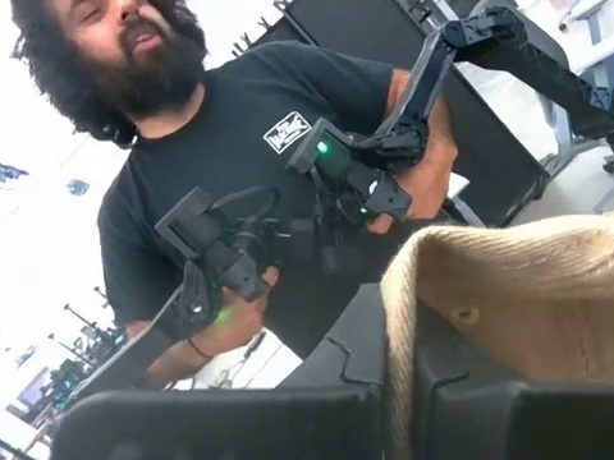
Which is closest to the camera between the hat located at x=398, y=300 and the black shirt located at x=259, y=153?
hat

